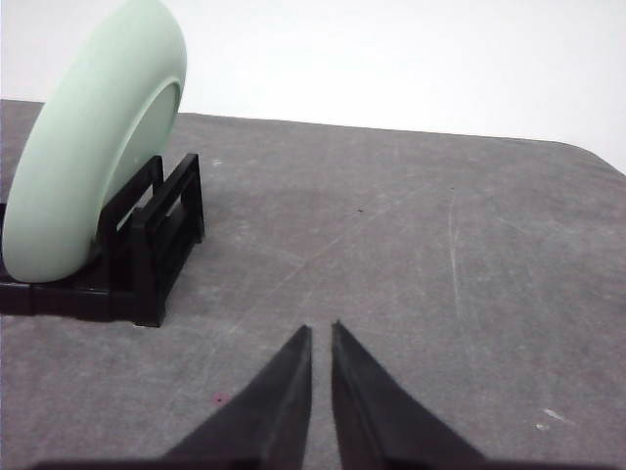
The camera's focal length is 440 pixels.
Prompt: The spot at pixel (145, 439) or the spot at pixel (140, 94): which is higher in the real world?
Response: the spot at pixel (140, 94)

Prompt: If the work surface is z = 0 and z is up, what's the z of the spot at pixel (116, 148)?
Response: 124 millimetres

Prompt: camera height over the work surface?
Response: 214 millimetres

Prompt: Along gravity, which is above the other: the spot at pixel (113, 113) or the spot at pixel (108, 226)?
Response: the spot at pixel (113, 113)

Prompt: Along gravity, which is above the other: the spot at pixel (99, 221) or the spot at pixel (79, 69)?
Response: the spot at pixel (79, 69)

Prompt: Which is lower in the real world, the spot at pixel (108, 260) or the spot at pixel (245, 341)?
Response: the spot at pixel (245, 341)

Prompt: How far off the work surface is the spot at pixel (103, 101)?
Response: 150 millimetres

